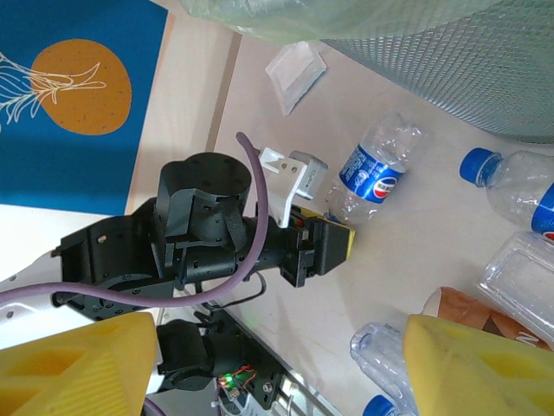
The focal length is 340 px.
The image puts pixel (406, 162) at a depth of thirty-five centimetres.
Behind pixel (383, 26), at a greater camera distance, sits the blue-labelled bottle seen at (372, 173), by twenty-three centimetres.
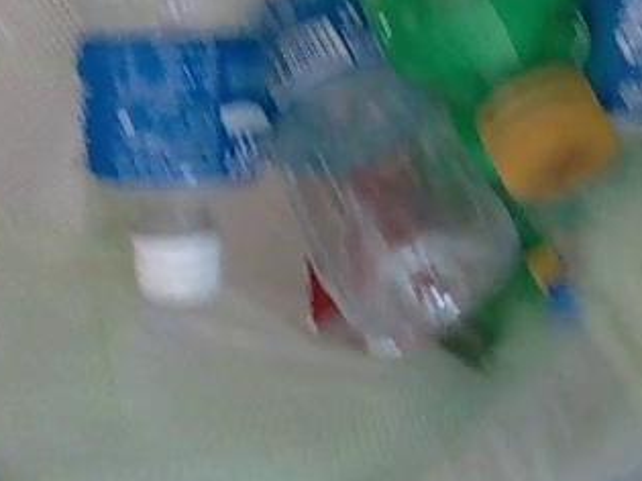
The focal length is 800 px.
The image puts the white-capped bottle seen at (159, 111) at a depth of twenty-four centimetres.
